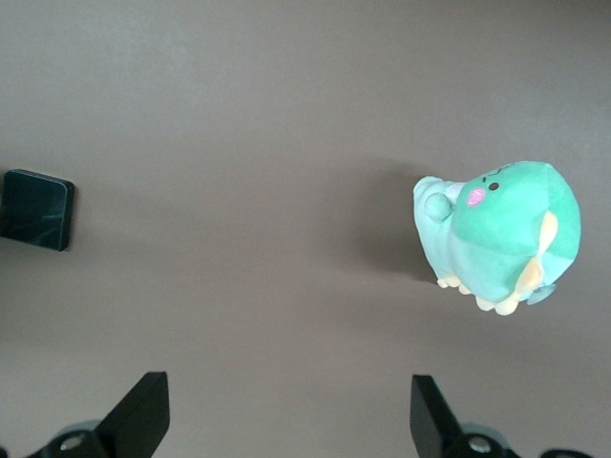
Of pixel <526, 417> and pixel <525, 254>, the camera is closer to pixel <525, 254>.
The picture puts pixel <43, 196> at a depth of 0.485m.
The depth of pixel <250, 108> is 0.473m.
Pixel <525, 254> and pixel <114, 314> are 0.472m apart.
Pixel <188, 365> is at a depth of 0.540m.
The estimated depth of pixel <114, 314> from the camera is 0.527m.
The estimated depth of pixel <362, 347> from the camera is 0.530m.
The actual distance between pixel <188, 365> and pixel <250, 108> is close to 0.334m.
